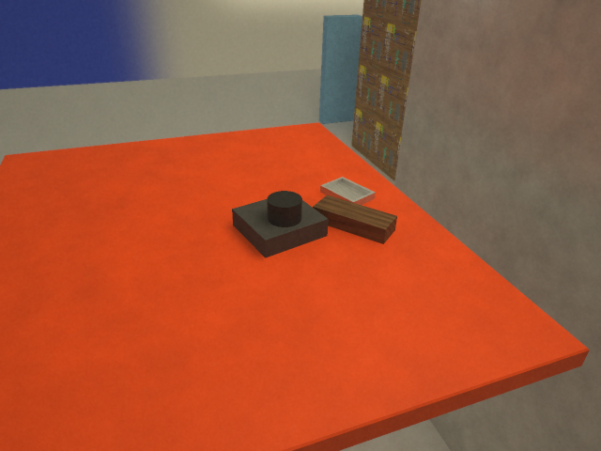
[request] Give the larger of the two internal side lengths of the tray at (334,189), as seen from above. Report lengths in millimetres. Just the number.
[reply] 71
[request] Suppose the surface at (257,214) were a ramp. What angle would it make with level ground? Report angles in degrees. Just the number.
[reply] 0
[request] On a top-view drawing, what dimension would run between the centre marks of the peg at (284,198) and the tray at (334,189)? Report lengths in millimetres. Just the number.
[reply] 173
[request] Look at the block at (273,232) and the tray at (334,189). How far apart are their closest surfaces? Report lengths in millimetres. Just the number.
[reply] 78
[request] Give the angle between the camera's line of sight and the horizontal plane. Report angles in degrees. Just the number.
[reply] 32
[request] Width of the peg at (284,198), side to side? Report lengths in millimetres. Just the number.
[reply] 51
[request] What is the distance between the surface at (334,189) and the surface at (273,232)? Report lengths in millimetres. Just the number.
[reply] 215
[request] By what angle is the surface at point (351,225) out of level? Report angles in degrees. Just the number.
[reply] 90
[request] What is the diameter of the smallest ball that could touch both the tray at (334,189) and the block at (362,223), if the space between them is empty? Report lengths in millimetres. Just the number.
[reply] 25
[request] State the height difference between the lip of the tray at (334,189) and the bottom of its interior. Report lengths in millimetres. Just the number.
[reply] 8
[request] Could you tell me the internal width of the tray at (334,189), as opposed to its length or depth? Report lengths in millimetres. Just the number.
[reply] 47
